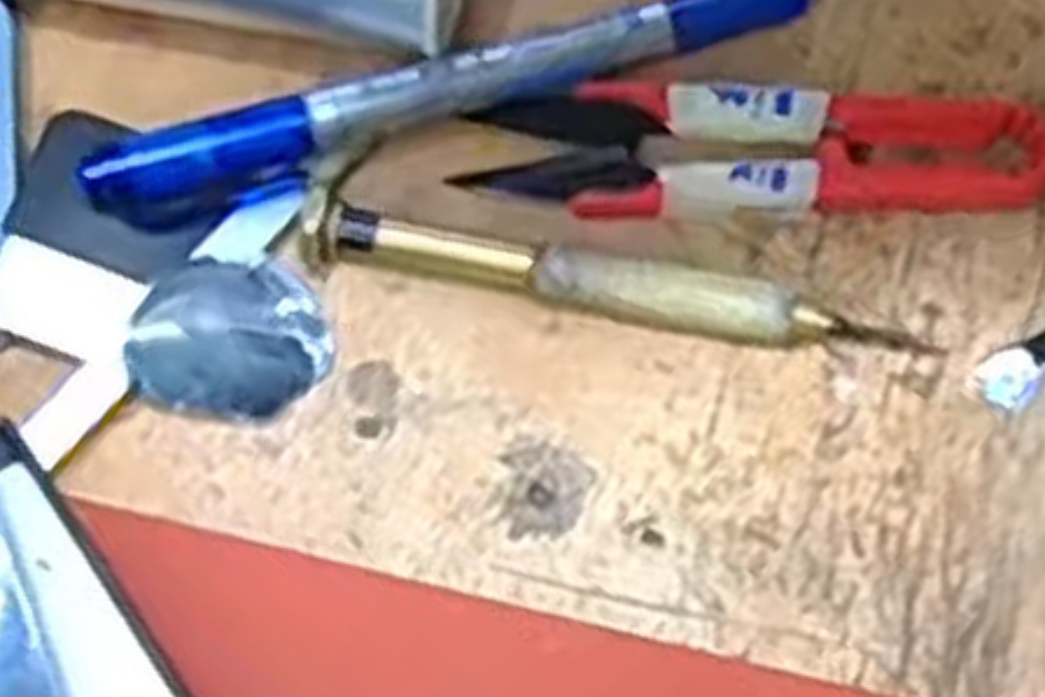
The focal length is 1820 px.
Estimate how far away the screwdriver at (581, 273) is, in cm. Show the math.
Edge pixels: (303, 219), (933, 352)
Physical span across the line of sight ≈ 11.0 cm
Apparent span = √((933 - 303)² + (352 - 219)²) = 644 px
Depth = focal length × physical span / apparent span = 1820 × 11.0 / 644 = 31.1 cm
